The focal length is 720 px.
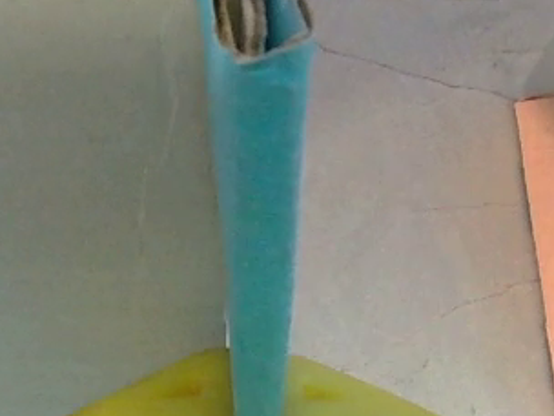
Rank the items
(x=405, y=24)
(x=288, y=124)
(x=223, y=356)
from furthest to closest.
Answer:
1. (x=405, y=24)
2. (x=223, y=356)
3. (x=288, y=124)

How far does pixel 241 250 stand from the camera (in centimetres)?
6.4

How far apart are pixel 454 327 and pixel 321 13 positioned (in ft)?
0.30

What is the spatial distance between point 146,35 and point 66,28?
0.02 metres

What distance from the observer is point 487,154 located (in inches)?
7.91

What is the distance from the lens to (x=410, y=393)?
198mm

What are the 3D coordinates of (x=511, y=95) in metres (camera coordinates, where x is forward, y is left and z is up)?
(0.202, -0.066, 0.032)

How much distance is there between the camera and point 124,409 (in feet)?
0.26

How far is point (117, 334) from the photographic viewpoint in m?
0.16

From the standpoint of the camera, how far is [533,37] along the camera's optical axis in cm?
20.4

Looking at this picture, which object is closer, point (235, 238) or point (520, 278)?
point (235, 238)

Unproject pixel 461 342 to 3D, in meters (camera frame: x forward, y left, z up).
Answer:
(0.201, -0.050, -0.036)

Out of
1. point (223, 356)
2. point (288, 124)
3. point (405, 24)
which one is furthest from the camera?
point (405, 24)

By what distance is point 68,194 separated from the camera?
15.6 cm

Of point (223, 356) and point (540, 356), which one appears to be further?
point (540, 356)

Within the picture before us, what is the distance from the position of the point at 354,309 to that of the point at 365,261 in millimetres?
13

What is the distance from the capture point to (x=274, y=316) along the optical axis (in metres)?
0.07

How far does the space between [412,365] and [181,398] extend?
0.417 ft

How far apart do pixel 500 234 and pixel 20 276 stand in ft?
0.42

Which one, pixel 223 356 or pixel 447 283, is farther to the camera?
pixel 447 283

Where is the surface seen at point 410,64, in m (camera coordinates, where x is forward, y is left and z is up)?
(0.193, -0.036, 0.039)

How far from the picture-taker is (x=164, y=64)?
156 millimetres

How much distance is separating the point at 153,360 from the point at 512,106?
11.9 centimetres
